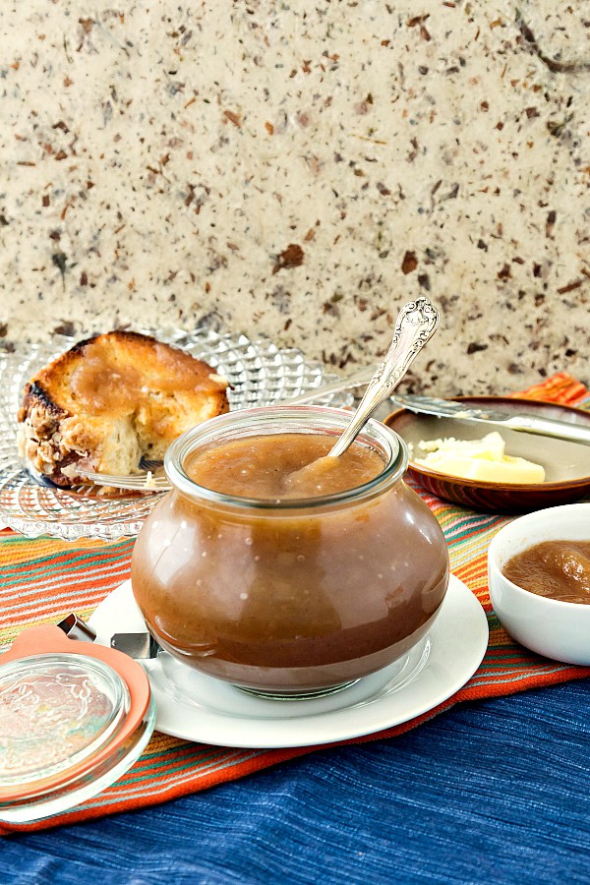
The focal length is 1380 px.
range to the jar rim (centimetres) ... 54.6
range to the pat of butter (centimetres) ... 68.6
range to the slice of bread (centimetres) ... 70.0
